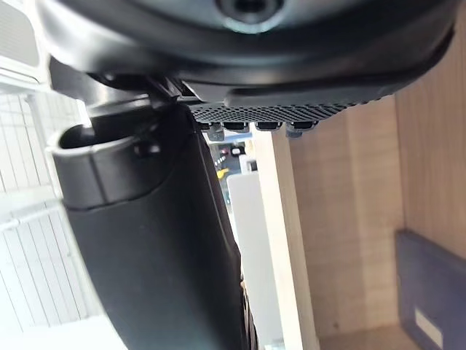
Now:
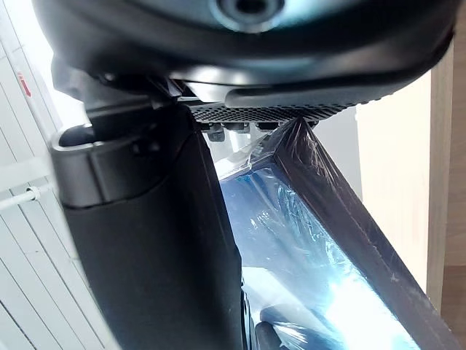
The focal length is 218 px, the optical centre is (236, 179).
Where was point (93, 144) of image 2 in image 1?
on the gripper
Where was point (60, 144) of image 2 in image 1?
on the gripper
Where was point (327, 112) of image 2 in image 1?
on the gripper
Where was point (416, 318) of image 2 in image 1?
out of view
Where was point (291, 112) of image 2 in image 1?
on the gripper
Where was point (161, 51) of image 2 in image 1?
on the gripper
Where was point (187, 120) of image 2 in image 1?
on the gripper
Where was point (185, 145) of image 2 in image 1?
on the gripper
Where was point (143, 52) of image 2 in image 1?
on the gripper
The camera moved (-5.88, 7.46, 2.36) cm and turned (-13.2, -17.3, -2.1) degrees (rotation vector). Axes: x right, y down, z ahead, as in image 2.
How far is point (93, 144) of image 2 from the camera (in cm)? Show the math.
Match in image 1: it moves with the camera, so can't triangulate
Depth by eye ≈ 4.8 cm
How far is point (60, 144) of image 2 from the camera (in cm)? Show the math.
Match in image 1: it moves with the camera, so can't triangulate
Depth by eye ≈ 4.9 cm
